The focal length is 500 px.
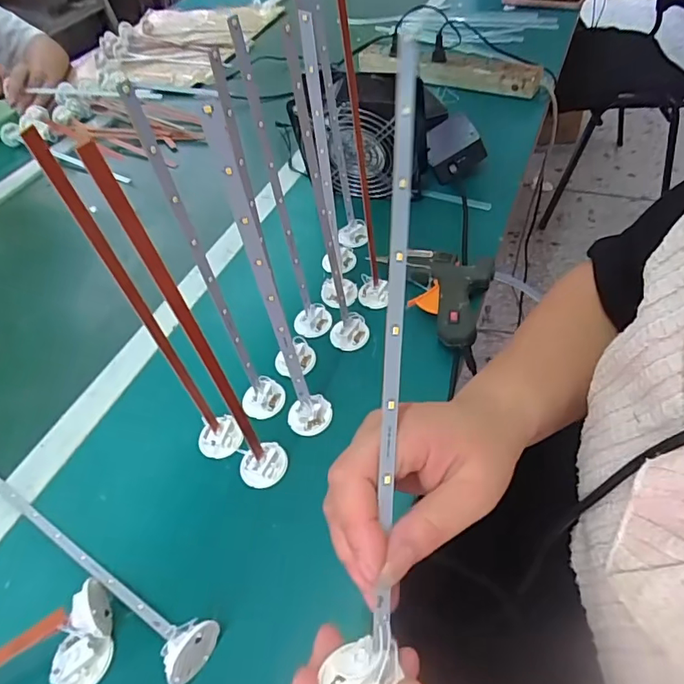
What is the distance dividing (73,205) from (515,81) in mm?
717

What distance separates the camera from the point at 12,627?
376mm

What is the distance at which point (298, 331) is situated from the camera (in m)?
0.517

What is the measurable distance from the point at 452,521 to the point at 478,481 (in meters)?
0.023

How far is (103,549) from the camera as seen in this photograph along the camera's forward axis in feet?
1.325

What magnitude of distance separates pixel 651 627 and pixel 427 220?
50.5cm

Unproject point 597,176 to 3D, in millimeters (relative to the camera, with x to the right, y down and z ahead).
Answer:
(904, -587, 1690)

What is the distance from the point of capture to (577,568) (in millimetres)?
285

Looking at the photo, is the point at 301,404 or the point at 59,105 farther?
the point at 59,105

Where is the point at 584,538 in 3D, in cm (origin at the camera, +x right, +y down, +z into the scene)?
(13.5, 10.9, 27.9)

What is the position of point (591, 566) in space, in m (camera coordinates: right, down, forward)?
(0.132, 0.117, 0.265)

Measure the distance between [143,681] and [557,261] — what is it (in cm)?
146.8

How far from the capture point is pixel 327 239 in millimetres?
415

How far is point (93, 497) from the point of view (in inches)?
17.29

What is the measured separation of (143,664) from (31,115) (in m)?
0.847

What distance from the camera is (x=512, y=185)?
0.928 meters

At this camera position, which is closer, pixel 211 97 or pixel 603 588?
pixel 603 588

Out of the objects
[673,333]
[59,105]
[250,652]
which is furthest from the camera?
[59,105]

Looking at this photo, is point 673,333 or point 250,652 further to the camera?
point 250,652

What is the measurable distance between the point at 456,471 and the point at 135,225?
19.7 cm

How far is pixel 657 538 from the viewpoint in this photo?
0.739 ft

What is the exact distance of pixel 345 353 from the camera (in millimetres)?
497

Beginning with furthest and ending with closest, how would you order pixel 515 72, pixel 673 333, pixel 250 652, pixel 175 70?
pixel 175 70
pixel 515 72
pixel 250 652
pixel 673 333
